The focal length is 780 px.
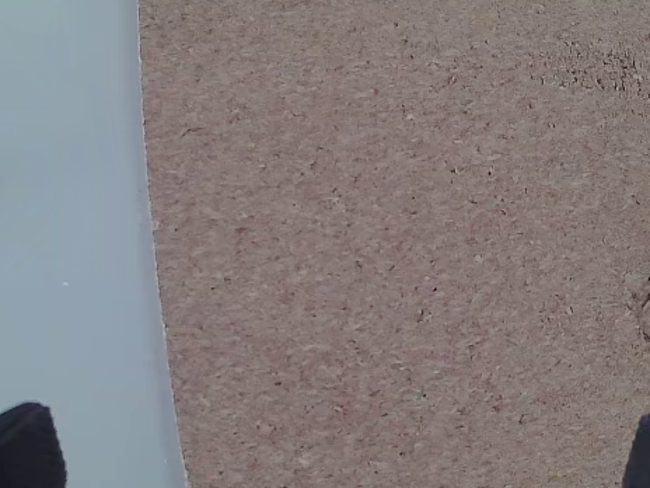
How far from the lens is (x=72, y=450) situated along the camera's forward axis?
165mm

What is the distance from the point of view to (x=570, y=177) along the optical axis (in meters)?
0.19

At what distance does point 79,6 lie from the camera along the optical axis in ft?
0.63

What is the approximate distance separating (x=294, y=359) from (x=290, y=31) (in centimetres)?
8.4

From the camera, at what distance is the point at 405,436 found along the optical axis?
0.17 meters

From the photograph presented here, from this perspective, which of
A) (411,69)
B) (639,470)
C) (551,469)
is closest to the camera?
(639,470)

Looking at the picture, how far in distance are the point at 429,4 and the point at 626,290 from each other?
9.2cm

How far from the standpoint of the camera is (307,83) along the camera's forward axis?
0.625 feet

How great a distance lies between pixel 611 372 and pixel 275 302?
0.08m

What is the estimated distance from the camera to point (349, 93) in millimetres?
191

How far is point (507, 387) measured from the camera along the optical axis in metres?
0.17

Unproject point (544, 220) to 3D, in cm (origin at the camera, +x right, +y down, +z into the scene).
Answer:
(5.4, -0.6, 18.7)

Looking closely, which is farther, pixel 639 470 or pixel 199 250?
pixel 199 250

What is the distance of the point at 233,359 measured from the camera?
172 millimetres

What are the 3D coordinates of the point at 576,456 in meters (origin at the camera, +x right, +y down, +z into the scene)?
(0.060, 0.051, 0.173)

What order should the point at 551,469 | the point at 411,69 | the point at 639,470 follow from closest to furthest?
the point at 639,470 → the point at 551,469 → the point at 411,69

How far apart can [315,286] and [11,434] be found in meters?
0.10

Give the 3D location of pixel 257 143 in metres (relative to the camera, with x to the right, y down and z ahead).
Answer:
(-0.016, -0.024, 0.185)

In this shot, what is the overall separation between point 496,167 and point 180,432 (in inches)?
3.92

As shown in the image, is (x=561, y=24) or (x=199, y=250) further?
(x=561, y=24)

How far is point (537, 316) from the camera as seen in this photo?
18.0 cm

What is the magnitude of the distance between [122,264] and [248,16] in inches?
2.83
